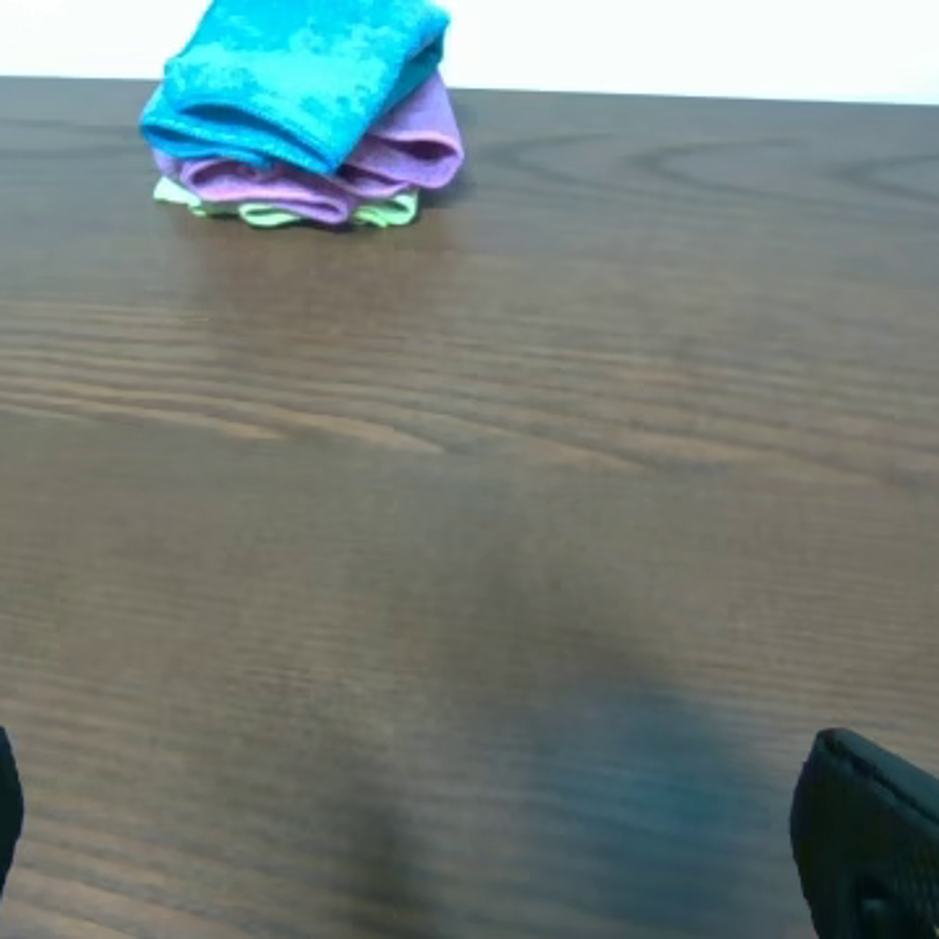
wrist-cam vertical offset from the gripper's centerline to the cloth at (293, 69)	67 millimeters up
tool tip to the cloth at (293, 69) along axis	365 millimeters
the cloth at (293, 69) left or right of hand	left
